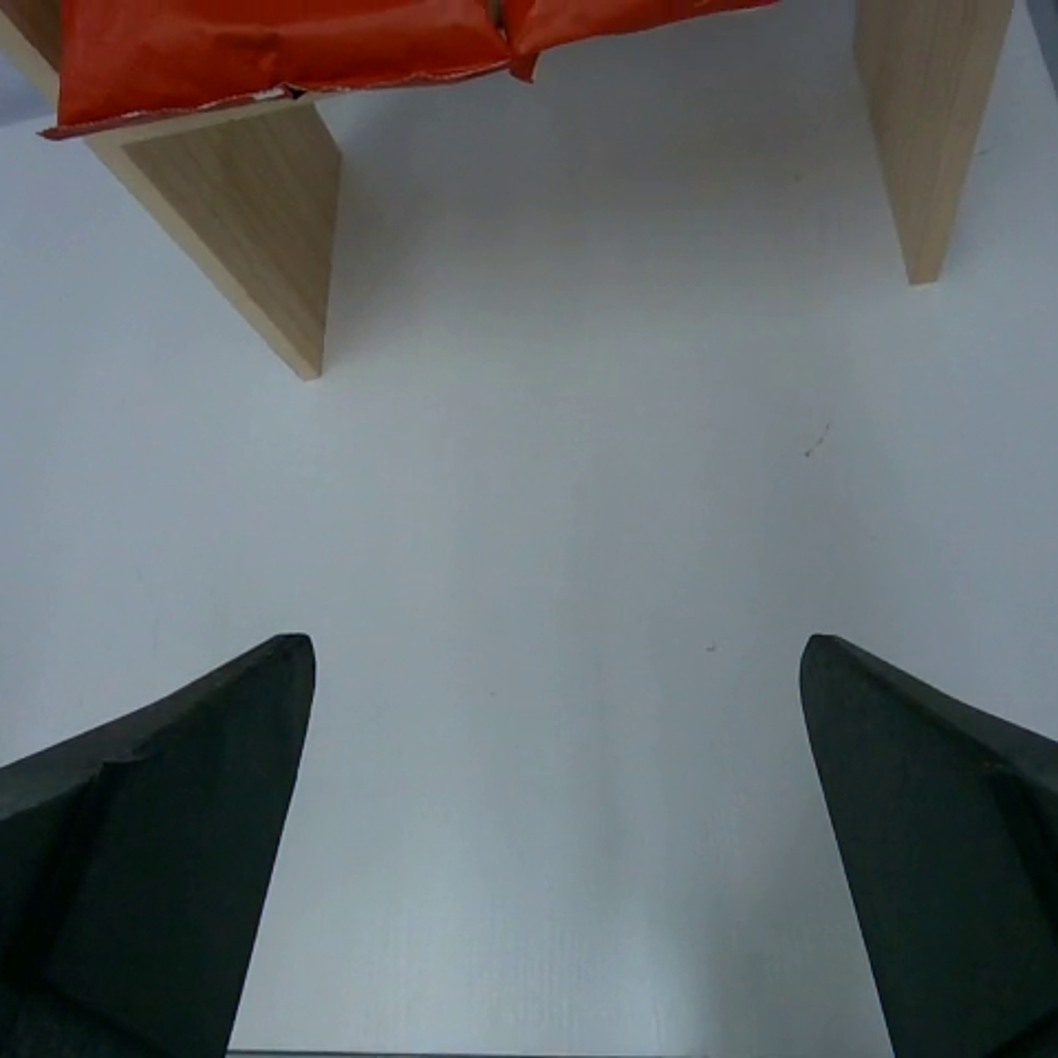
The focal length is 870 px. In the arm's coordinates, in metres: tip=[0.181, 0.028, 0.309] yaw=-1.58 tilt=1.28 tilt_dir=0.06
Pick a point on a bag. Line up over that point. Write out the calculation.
Bag: pixel (144, 60)
Spot straight below the gripper: (698, 811)
Error right in the picture ≈ -0.170 m
Error up in the picture ≈ 0.255 m
Picture right, in the arm's axes = (cos(yaw), sin(yaw)) = (cos(-1.58), sin(-1.58)) = (-0.009, -1.000)
Picture up, in the arm's axes = (-sin(yaw), cos(yaw)) = (1.000, -0.009)
Move = error right × picture right + error up × picture up = -0.170 × (-0.009, -1.000) + 0.255 × (1.000, -0.009) = (0.257, 0.168) m
Goal = tip + move = (0.181, 0.028) + (0.257, 0.168) = (0.438, 0.196) m
Length of the move = √(0.257² + 0.168²) = 0.307 m
Lined up to begin with (within 0.02 m)? 0.307 ≥ 0.02, so no
